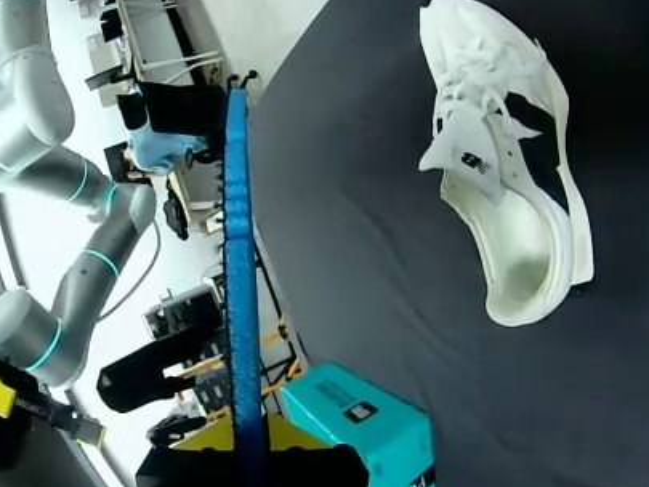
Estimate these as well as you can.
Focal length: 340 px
- What's the depth to the shoe seen at (500, 164)?
- 0.20 m
- From where this photo was taken, how far away is the point at (120, 124)?
- 2.83 m
- How do the point at (330, 362) and the point at (220, 39) compare, which is closer to the camera?
- the point at (330, 362)
- How far off is the point at (380, 391) from whoever took this picture?
- 0.67 m
